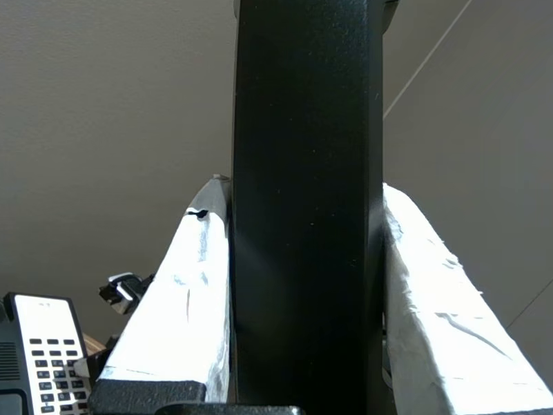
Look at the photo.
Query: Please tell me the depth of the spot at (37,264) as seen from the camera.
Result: 73.5 centimetres.
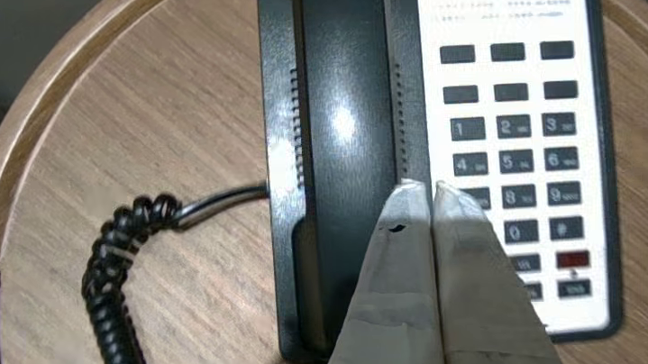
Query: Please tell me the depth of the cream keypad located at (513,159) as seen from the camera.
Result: 24.1 centimetres.
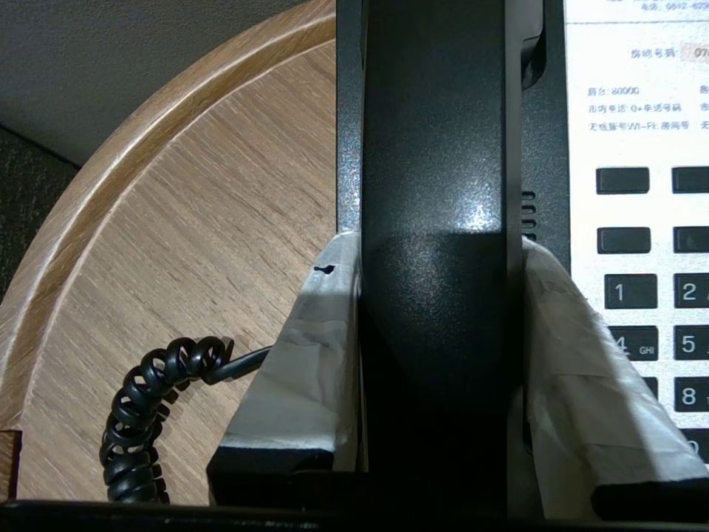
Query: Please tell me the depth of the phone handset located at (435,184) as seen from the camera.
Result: 9.6 centimetres.
